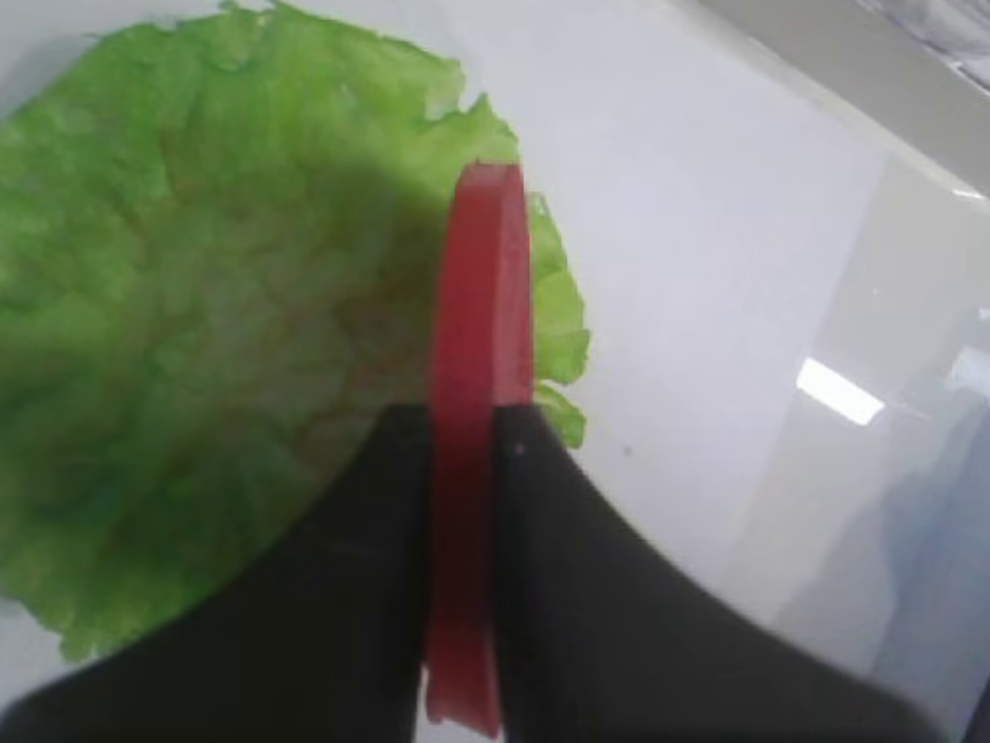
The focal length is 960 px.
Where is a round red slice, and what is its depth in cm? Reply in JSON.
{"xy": [481, 283], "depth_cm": 11.9}
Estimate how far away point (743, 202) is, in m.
0.23
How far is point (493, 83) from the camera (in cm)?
20.8
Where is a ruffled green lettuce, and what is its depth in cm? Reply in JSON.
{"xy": [165, 372], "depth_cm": 17.0}
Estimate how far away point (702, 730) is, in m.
0.05
